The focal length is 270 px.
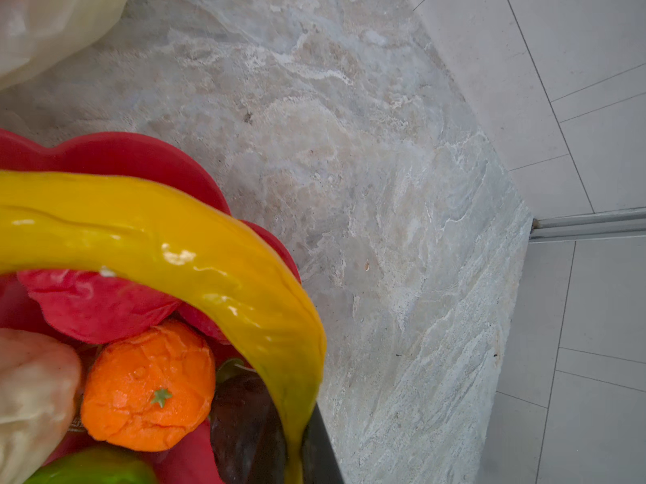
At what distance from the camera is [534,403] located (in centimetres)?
47.4

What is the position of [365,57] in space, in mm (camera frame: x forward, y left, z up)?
(315, -44, 189)

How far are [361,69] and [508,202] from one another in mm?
365

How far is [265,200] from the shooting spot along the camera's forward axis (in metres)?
0.230

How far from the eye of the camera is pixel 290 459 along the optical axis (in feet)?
0.242

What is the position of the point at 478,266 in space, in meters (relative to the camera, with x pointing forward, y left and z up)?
(0.440, -0.233, -0.037)

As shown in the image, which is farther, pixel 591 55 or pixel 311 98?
pixel 591 55

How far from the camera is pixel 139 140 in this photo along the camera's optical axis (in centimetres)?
13.4

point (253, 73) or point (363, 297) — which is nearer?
point (253, 73)

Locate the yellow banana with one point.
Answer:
(121, 226)

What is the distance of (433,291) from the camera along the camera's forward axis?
36.9cm

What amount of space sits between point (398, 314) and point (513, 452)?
347 mm

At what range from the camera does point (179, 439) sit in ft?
0.453

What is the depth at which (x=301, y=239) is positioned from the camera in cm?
24.9

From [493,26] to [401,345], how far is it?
1.280ft

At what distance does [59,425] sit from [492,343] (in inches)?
20.69

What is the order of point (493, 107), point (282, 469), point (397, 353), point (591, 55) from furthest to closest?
point (493, 107) → point (591, 55) → point (397, 353) → point (282, 469)

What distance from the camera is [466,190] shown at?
0.430 metres
